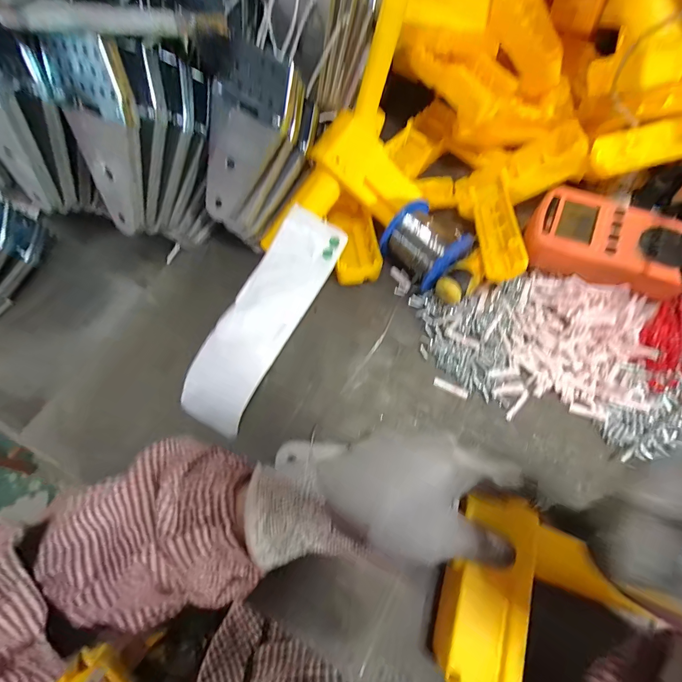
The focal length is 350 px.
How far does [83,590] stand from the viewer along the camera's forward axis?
0.617ft

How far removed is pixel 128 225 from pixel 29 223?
0.171 metres

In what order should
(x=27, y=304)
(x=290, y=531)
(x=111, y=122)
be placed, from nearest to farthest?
(x=290, y=531), (x=111, y=122), (x=27, y=304)

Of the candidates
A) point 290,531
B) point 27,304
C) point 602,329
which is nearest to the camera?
point 290,531

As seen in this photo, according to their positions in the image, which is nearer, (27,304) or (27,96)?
(27,96)

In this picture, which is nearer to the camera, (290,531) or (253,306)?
(290,531)

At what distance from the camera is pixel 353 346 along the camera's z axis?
1.080 feet

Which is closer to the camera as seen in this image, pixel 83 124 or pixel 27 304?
pixel 83 124

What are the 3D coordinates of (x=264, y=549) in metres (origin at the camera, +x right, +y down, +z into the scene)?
(-0.042, 0.114, 0.191)

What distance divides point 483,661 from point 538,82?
1.631ft

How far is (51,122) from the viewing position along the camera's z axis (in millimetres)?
273

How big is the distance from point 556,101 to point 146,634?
1.262m

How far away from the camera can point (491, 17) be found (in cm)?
31.5

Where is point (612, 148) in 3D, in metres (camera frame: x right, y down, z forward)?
(0.231, -0.164, 0.297)

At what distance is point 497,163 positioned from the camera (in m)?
0.372

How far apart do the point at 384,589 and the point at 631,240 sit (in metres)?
0.339

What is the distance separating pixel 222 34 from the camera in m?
0.276

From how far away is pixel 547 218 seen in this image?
0.988 feet

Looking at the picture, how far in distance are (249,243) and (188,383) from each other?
6.05 inches

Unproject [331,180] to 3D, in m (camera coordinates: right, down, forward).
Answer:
(-0.009, -0.154, 0.336)

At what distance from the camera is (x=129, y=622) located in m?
0.200

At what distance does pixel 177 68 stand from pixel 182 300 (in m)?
0.211

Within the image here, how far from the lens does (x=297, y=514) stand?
0.192 m
